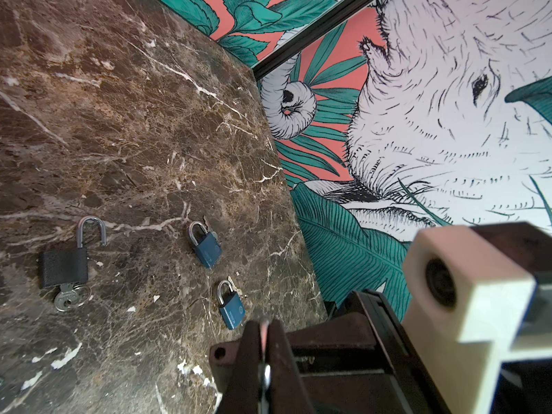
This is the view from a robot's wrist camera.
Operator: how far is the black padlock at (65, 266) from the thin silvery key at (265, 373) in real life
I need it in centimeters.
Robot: 20.8
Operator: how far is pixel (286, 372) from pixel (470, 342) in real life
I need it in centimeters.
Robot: 6.8
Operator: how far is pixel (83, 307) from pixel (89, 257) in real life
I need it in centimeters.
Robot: 4.2
